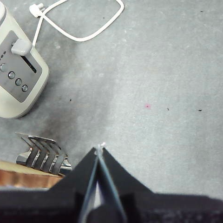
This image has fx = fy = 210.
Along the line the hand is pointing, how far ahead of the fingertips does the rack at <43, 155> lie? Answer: 22.2 cm
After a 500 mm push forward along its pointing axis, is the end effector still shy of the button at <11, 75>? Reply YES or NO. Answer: NO
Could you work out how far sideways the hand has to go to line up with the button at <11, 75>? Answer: 15.4 cm to the left
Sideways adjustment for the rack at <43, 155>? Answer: 11.0 cm to the left
